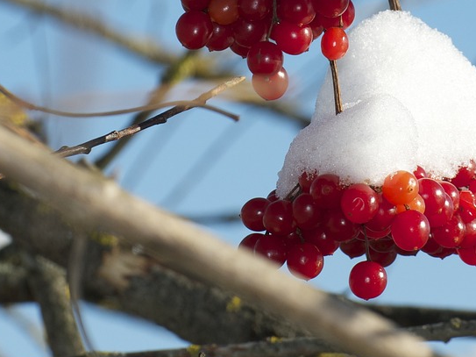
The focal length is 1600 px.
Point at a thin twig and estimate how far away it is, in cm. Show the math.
Pixel: (154, 121)
Edges: (60, 155), (244, 81)
Size in the image = sqrt((244 - 60)**2 + (155 - 81)**2) = 198 px
Actual size ~ 4.9 cm
Depth = focal length * actual size / size in the image = 1600 * 4.9 / 198 = 39.6 cm
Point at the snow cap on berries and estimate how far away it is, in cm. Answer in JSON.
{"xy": [401, 111], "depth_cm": 39.3}
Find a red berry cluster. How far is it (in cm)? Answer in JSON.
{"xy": [387, 224], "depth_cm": 37.8}
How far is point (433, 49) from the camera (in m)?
0.42
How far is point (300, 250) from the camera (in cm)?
38.7
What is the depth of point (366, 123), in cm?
38.6
